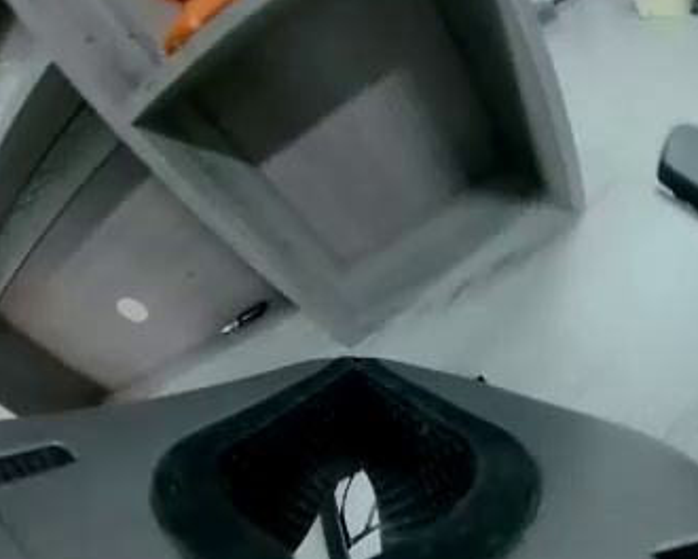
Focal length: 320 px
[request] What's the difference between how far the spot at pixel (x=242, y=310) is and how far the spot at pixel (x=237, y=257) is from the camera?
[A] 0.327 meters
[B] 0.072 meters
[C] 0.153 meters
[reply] B
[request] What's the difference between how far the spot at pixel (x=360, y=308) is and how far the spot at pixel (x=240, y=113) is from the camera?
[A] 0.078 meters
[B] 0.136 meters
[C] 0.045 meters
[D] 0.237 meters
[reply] A
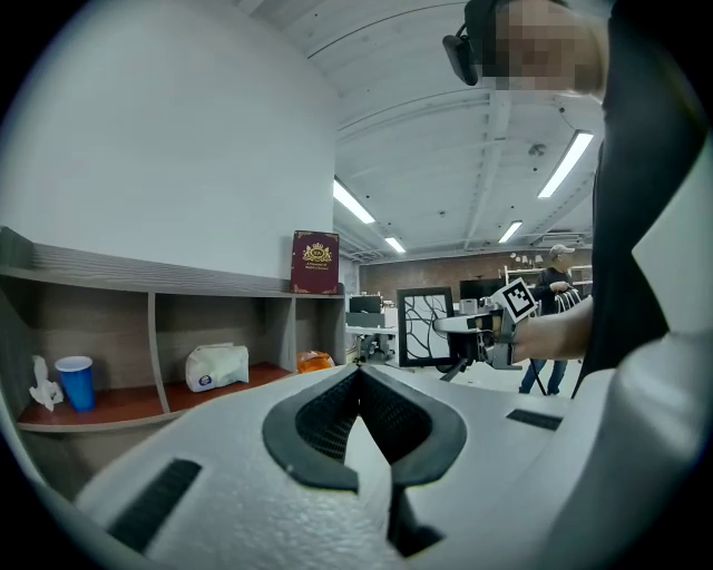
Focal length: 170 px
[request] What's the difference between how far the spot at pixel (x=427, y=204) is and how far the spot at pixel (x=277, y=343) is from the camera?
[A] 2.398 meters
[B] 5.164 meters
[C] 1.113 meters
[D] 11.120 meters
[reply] A
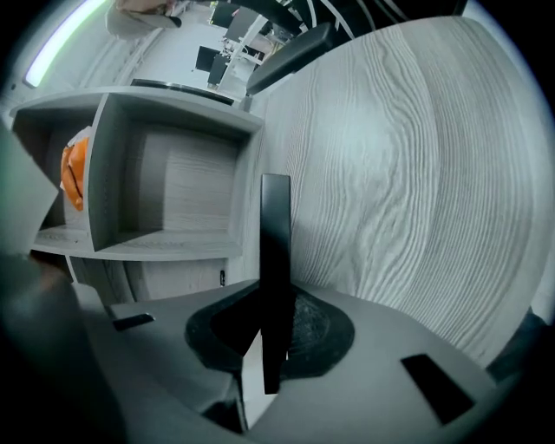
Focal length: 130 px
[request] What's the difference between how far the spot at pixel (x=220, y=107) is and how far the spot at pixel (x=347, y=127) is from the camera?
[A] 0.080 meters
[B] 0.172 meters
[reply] A
